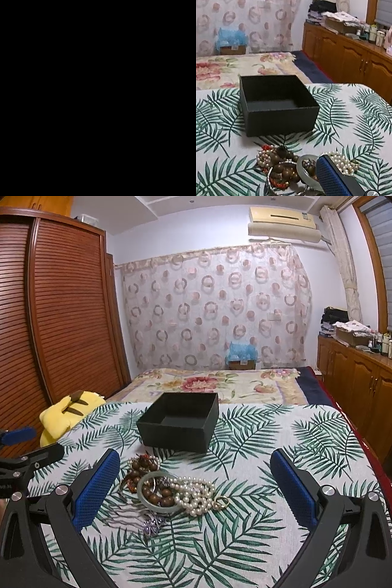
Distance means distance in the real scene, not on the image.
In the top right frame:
Going straight from the spot at <310, 52> to the spot at <240, 4> covers 1.06 meters.
The spot at <240, 4> lies at roughly 1.86 meters from the camera.
The camera sees the spot at <276, 85> at a depth of 0.40 meters.
The spot at <276, 85> and the spot at <276, 154> sit about 0.19 meters from each other.
